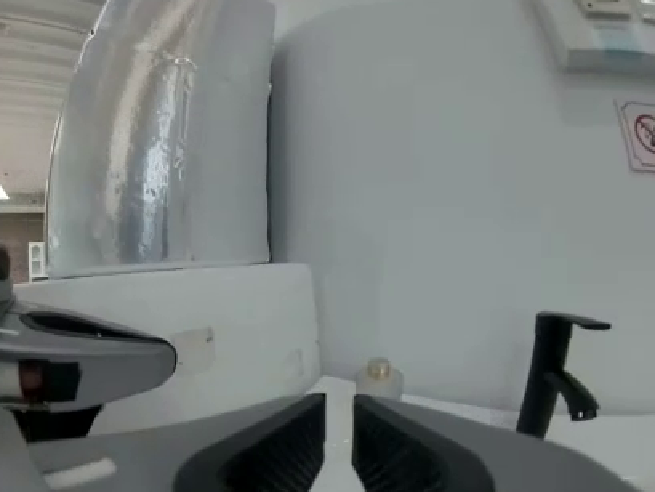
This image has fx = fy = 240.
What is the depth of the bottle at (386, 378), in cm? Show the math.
True span ≈ 6.2 cm
Opposite edges: (358, 373), (402, 382)
Apparent span = √((402 − 358)² + (382 − 373)²) = 45 px
Depth = focal length × true span / apparent span = 240 × 6.2 / 45 = 33.1 cm
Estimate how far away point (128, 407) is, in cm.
19.8
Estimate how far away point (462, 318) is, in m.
0.343
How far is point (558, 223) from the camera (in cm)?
26.4
